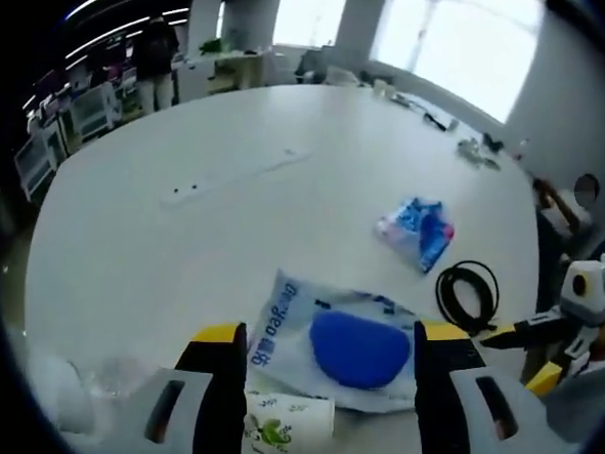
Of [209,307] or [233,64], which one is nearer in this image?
[209,307]

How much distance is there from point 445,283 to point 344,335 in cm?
17.0

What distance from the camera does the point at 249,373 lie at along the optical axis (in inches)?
6.63

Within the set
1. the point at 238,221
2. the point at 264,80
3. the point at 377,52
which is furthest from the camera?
the point at 264,80

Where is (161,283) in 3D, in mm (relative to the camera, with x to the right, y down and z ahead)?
(-173, 66, 216)

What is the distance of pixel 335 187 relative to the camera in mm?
366

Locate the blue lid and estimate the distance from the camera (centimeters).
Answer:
(359, 351), 18.3 centimeters

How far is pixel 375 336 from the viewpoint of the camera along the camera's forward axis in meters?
0.20

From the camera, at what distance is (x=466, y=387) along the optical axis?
0.04m

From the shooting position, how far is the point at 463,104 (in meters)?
1.43

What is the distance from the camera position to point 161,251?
244 mm

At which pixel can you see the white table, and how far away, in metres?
[230, 142], 0.436 metres

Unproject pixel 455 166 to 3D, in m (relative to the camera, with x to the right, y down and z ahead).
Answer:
(0.469, -0.194, 0.535)

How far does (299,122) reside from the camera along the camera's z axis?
547 millimetres

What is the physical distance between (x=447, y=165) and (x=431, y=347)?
2.104 feet

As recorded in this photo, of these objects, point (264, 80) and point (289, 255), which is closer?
point (289, 255)

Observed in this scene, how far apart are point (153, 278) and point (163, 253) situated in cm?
3.7

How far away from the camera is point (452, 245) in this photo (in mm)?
308

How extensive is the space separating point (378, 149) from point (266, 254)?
0.40m
